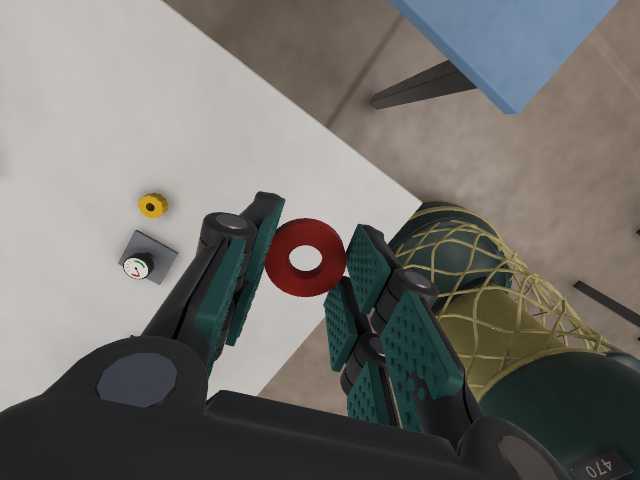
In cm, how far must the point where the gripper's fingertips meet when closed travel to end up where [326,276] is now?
1.7

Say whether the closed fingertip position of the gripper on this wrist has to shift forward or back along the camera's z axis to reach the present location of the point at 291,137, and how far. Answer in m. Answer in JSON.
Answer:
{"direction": "forward", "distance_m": 0.263}

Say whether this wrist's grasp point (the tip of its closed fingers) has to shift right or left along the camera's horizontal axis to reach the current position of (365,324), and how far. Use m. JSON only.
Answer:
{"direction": "right", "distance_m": 0.025}

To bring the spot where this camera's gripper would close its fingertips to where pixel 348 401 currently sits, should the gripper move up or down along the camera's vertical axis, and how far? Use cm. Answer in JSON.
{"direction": "down", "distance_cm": 4.3}

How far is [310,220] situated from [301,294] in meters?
0.04

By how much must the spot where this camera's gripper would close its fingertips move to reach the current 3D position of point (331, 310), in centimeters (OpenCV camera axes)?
(1.2, 2.0, 1.1)

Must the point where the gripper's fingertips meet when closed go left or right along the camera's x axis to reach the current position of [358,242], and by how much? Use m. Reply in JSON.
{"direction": "right", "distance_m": 0.024}

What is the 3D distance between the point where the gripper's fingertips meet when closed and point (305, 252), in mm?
330

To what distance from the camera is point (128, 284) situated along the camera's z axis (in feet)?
1.54

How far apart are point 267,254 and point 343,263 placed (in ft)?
0.12

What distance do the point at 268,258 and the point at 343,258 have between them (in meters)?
0.04

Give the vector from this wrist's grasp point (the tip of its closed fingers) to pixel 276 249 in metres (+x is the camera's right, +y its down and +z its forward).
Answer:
(-0.014, -0.010, 0.007)

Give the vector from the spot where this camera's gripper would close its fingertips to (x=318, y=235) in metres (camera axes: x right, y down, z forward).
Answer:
(0.006, -0.017, 0.005)

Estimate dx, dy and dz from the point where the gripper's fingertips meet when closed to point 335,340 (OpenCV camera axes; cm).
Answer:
(1.3, 2.7, -1.0)

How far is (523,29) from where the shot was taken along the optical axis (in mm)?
318

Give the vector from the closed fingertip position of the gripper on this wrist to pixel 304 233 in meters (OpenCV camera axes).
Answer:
(-0.001, -0.018, 0.004)

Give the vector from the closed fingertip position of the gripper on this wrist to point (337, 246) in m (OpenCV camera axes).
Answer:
(0.015, -0.012, 0.007)

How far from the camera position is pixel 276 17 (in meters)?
0.94

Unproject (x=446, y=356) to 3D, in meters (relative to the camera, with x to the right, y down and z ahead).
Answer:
(0.028, 0.026, 0.062)

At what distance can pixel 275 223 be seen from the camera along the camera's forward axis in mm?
109
